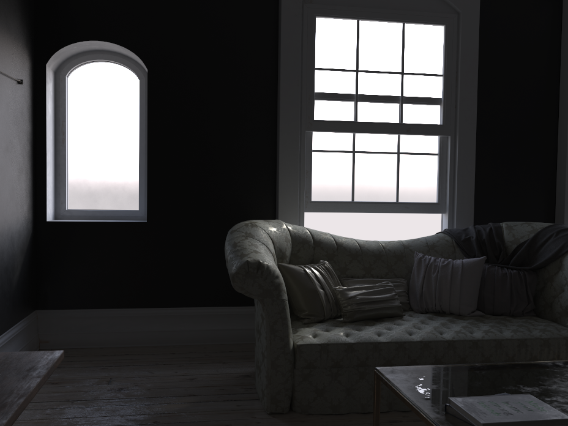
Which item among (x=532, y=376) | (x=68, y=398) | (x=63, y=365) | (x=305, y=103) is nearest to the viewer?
(x=532, y=376)

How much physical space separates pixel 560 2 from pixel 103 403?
17.6 ft

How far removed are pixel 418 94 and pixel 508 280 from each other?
6.19 ft

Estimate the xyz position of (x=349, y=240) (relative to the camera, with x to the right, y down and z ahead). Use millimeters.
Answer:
(530, 227, 4424)

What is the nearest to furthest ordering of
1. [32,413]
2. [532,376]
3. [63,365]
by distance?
1. [532,376]
2. [32,413]
3. [63,365]

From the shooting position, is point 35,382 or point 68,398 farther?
point 68,398

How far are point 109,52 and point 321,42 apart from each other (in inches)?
74.8

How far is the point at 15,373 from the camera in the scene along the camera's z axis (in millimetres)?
1759

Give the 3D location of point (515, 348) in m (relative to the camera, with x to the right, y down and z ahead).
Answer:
(1.48, 0.87, 3.50)

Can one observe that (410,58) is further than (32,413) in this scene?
Yes

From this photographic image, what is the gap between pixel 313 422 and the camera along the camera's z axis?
10.3 feet

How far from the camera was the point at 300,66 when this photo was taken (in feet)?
15.6

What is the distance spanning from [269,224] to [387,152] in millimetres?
1567

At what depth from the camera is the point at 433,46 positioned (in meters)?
5.02

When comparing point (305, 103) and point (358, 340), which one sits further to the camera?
point (305, 103)

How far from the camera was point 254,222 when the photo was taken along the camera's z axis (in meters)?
3.95

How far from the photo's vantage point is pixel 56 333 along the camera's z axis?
15.0 feet

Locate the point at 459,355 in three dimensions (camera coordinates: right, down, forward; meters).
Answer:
(1.11, 0.90, 3.44)

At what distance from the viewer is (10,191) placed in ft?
12.7

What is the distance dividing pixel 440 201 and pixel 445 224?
22cm

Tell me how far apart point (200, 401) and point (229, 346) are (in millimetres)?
1299

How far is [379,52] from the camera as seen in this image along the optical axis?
4929 millimetres

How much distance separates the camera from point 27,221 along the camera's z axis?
431 cm
